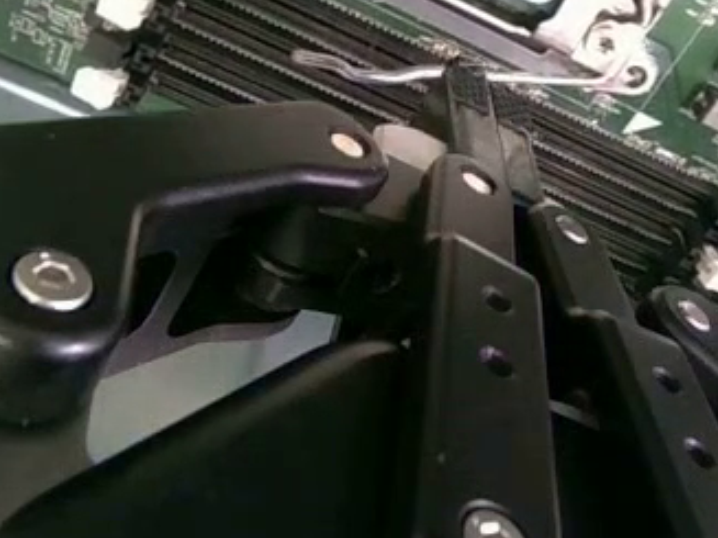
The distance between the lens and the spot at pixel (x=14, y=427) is 7.3cm.
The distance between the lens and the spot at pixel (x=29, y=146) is 8.6cm.
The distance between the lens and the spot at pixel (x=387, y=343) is 9.0cm.
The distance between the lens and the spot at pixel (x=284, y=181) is 10.1cm.
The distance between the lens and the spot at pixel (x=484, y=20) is 18.0cm.
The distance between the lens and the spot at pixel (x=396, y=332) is 9.8cm.
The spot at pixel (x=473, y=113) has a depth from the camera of 14.3cm.
